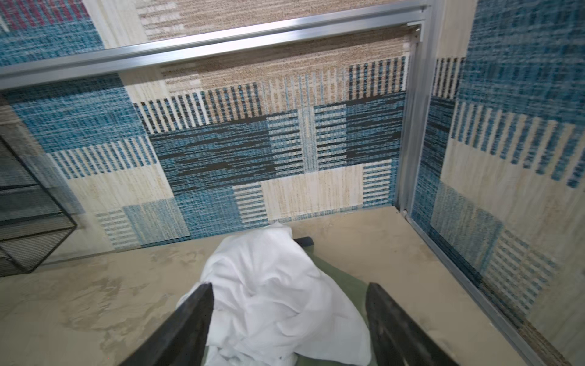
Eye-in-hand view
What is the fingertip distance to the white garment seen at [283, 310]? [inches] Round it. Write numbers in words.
Six inches
